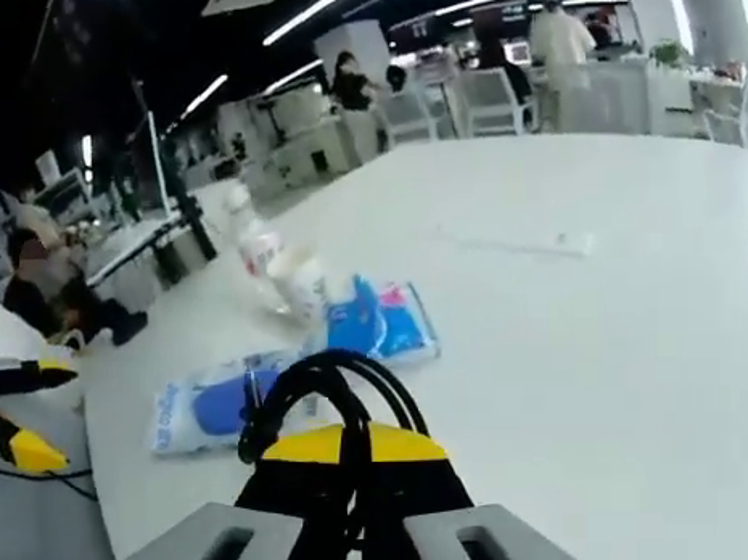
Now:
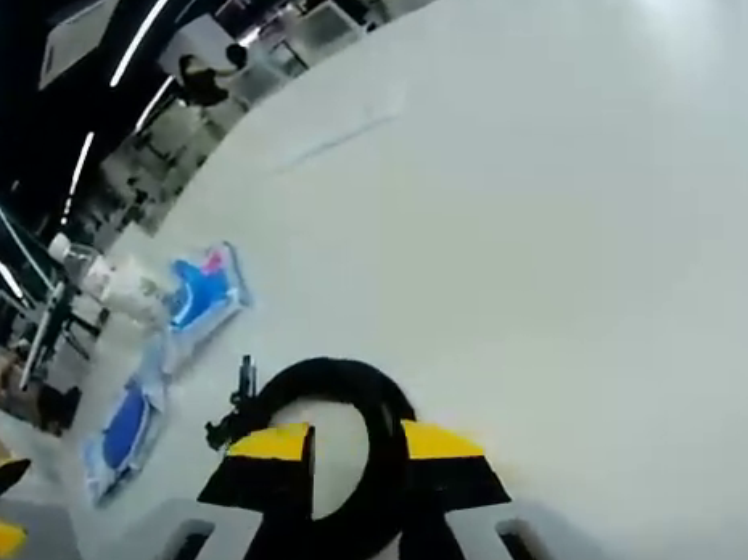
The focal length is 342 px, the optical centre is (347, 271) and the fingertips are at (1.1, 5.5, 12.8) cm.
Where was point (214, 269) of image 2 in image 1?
[394, 304]
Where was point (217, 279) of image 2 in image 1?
[402, 317]
